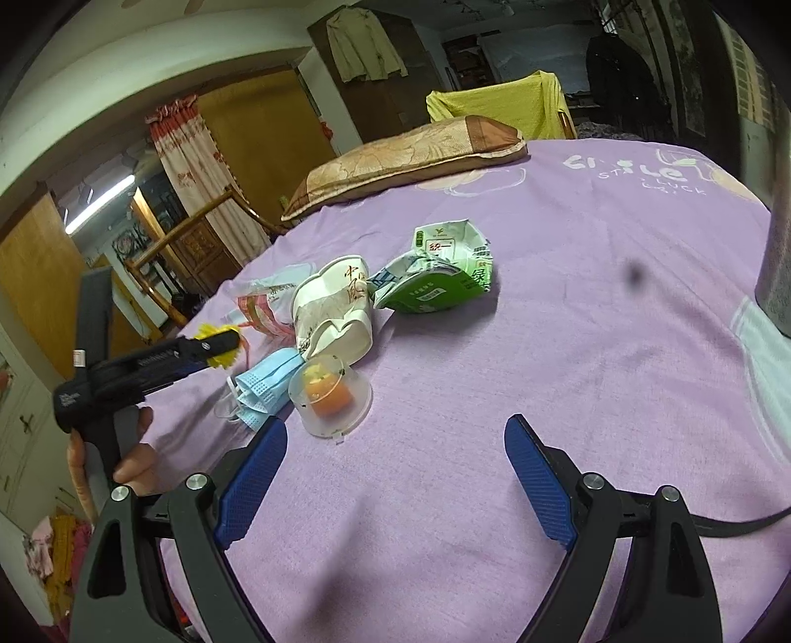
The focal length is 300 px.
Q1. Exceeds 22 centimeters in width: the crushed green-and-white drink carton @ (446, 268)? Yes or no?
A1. no

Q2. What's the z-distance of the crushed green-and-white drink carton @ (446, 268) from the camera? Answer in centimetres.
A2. about 19.4 centimeters

